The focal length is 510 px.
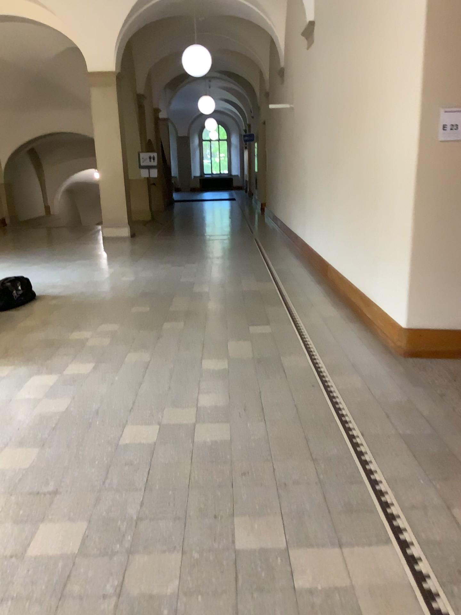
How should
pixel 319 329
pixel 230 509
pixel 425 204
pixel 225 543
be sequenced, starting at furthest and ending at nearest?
pixel 319 329
pixel 425 204
pixel 230 509
pixel 225 543

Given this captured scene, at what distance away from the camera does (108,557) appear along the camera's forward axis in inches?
75.0

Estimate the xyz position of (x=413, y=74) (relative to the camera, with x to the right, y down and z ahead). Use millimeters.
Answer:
(1281, -1579, 3555)

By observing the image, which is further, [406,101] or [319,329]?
[319,329]

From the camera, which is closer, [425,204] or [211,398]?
[211,398]

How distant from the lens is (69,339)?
4.36 metres

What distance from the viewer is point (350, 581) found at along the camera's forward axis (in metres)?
1.77

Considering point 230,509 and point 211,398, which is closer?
point 230,509

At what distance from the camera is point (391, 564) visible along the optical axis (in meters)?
1.83

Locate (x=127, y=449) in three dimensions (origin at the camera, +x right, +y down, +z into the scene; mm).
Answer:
(-531, 771, 2645)

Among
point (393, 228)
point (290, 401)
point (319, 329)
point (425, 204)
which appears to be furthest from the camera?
point (319, 329)

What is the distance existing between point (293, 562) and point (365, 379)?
69.5 inches

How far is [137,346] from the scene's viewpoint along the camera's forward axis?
4160 millimetres

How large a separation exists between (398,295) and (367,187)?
3.40ft

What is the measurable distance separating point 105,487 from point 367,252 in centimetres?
307

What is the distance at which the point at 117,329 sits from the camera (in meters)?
4.57

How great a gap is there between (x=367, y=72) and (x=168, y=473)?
357 centimetres

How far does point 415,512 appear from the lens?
211 centimetres

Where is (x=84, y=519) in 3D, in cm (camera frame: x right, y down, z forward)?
(-60, 91, 212)

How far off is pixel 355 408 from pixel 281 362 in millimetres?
831

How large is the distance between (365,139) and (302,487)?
3.13 metres

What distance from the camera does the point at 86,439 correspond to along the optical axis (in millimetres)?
2750

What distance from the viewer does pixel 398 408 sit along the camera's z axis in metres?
3.01
